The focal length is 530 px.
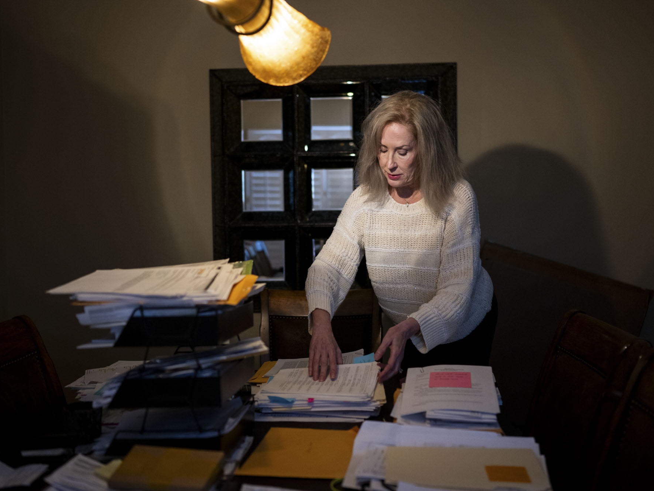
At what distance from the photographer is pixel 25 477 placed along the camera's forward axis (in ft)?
2.72

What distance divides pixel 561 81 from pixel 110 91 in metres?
2.28

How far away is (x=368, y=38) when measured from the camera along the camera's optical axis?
2.65 meters

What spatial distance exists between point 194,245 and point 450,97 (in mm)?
1502

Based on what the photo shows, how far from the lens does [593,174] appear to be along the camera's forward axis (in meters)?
2.62

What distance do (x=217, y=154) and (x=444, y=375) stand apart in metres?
1.89

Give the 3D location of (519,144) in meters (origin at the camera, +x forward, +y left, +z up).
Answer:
(2.65, -0.96, 0.50)

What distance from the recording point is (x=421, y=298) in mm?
1695

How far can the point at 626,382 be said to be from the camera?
1023 millimetres

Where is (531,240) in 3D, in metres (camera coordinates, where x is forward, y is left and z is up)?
(2.68, -1.03, 0.03)

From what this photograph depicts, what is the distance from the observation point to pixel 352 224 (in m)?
1.74

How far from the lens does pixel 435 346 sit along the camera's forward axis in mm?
1675

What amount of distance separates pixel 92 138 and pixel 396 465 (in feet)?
8.17

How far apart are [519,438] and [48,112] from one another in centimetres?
276

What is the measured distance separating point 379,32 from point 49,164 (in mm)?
1846

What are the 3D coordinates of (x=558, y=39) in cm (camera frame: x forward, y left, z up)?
(259, -112, 100)

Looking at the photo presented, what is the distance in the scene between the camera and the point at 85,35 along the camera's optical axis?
2.70 m

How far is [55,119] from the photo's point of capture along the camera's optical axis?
9.00 feet
